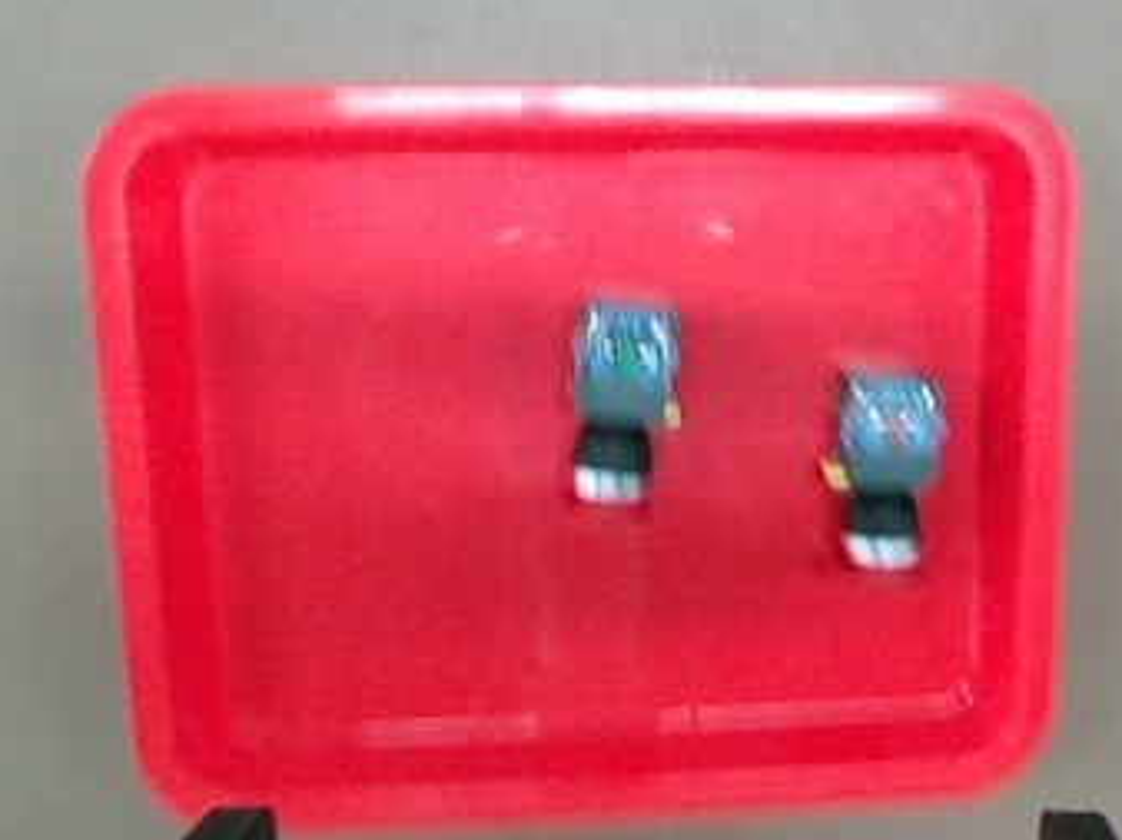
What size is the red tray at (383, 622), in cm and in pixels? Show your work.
Physical span ≈ 33.0 cm
Opposite edges: (110, 463), (1059, 441)
Span in the image = √((1059 - 110)² + (463 - 441)²) = 949 px
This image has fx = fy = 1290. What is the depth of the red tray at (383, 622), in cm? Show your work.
Distance = focal length · physical span / span in the image = 1290 · 33.0 / 949 = 44.9 cm
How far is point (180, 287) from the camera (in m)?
0.447
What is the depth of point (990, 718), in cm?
49.4
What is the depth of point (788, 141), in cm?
45.7
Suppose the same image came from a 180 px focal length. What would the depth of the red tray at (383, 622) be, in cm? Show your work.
Distance = focal length · physical span / span in the image = 180 · 33.0 / 949 = 6.3 cm
